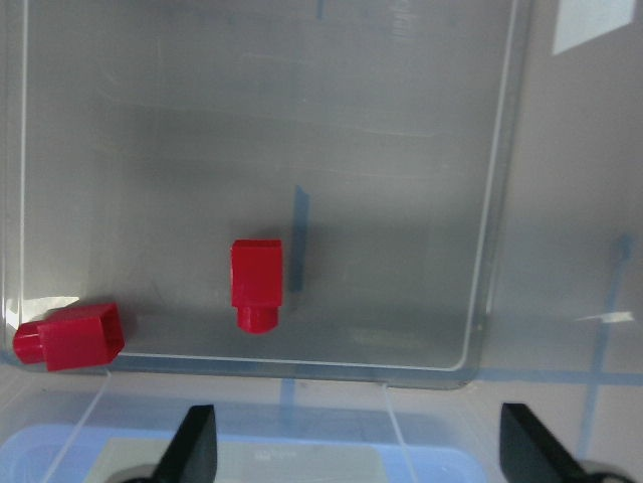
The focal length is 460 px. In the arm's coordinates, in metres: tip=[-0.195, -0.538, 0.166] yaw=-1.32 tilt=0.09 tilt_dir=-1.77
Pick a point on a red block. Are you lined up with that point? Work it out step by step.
Red block: pixel (76, 337)
Going straight down, the gripper lands at: (323, 291)
Offset right in the picture ≈ -0.152 m
Offset up in the picture ≈ -0.015 m
Picture right, in the arm's axes = (cos(yaw), sin(yaw)) = (cos(-1.32), sin(-1.32)) = (0.248, -0.969)
Picture up, in the arm's axes = (-sin(yaw), cos(yaw)) = (0.969, 0.248)
Move = offset right · picture right + offset up · picture up = -0.152 · (0.248, -0.969) + (-0.015) · (0.969, 0.248) = (-0.052, 0.144) m
Target = tip + move = (-0.195, -0.538) + (-0.052, 0.144) = (-0.247, -0.394) m
Distance to move = √((-0.052)² + 0.144²) = 0.153 m
Lined up (within 0.02 m)? 0.153 ≥ 0.02, so no
